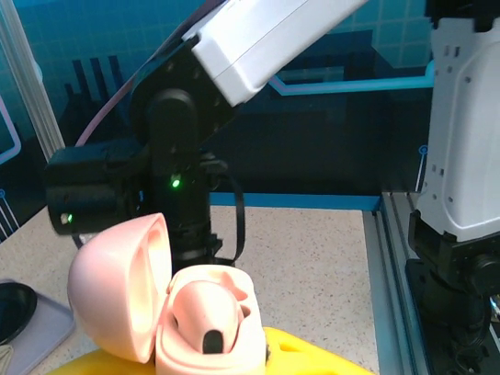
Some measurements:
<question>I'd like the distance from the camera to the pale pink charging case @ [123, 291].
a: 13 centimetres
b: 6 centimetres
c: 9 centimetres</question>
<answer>b</answer>
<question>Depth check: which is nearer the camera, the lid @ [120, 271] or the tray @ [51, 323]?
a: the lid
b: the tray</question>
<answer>a</answer>
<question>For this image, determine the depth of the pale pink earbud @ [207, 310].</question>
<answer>6 centimetres</answer>
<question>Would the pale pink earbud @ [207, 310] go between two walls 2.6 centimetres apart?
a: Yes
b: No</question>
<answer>a</answer>
